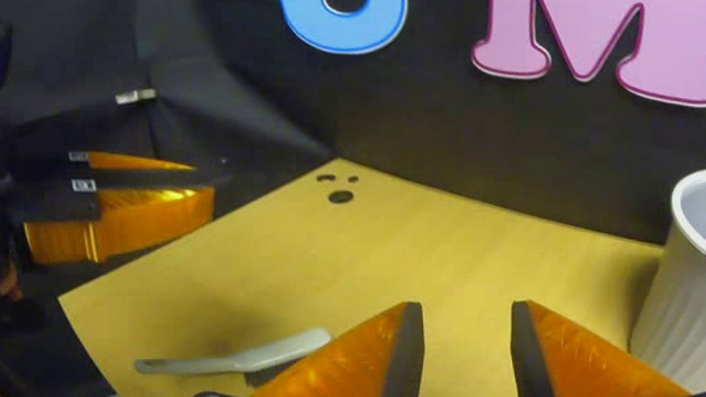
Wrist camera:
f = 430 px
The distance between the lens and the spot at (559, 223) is 68.9cm.
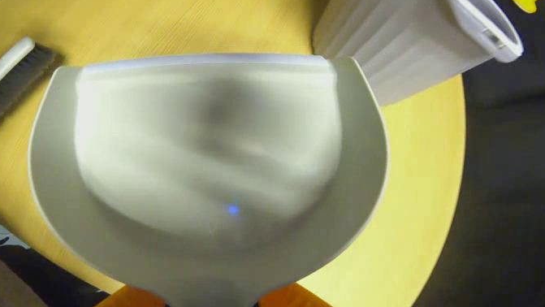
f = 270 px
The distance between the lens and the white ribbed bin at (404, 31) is 21.0cm.
